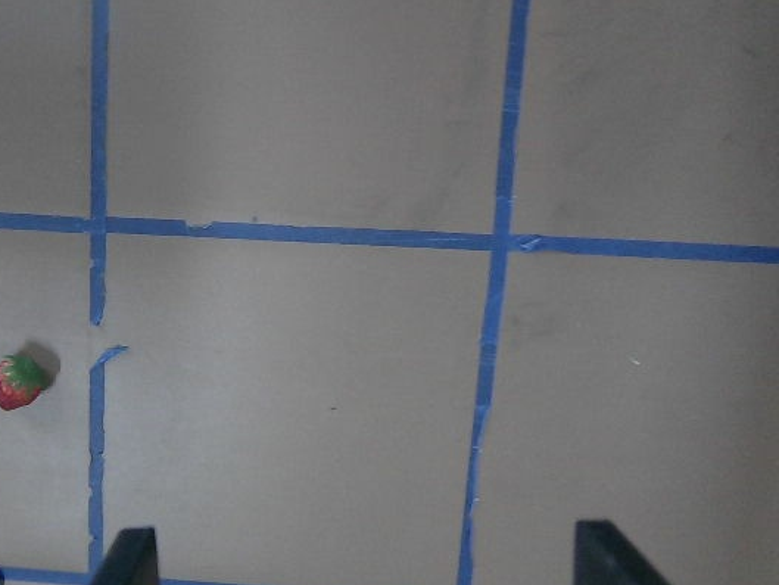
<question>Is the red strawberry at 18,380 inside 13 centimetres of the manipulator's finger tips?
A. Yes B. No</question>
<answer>B</answer>
